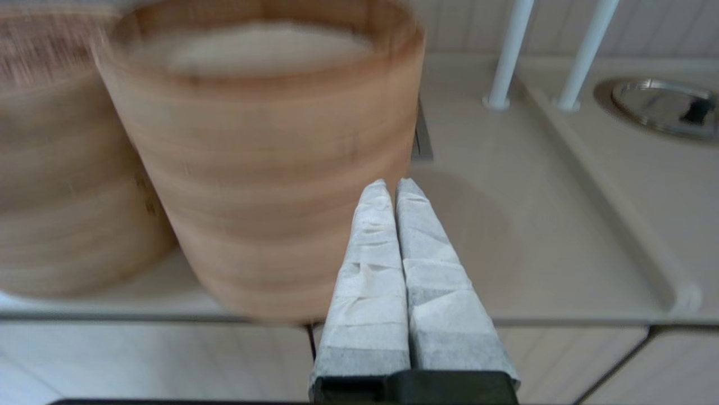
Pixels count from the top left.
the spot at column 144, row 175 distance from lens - 385 mm.
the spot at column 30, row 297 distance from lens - 408 mm.
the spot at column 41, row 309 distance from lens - 408 mm.
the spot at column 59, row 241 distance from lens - 364 mm.
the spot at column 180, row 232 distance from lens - 368 mm.
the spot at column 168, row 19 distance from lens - 342 mm.
